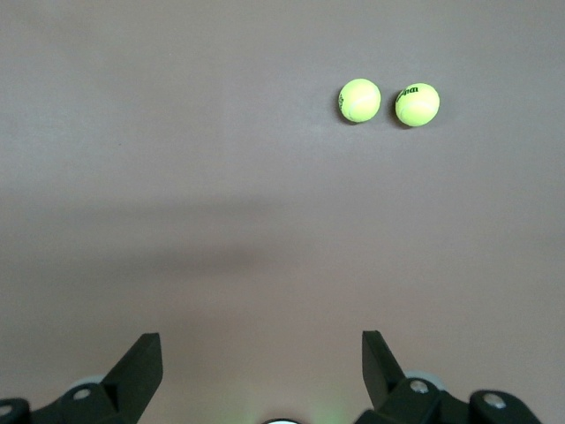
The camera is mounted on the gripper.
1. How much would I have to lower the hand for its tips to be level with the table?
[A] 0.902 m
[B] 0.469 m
B
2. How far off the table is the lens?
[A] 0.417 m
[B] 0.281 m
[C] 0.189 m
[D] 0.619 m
D
